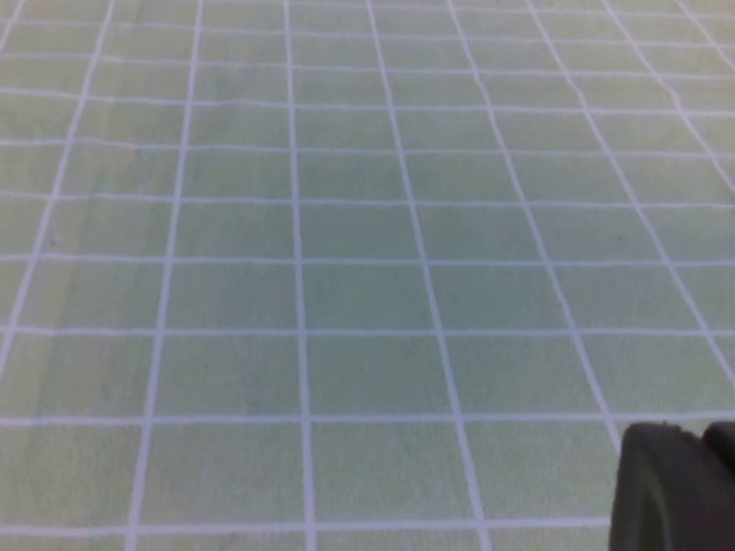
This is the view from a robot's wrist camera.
[request] What's the distance from my viewpoint to the point at (650, 196) (cm)?
[reply] 40.1
[request] From where this photo was taken, how far away is the point at (684, 47) (cm)?
[reply] 52.7
[request] i need the depth for the point at (354, 506)
Answer in cm.
[reply] 26.2
[request] Between the point at (636, 532) and the point at (354, 506), how far is it (cm)?
[reply] 16.9
[request] What is the distance between the camera and the point at (256, 38) (cm)?
[reply] 48.4
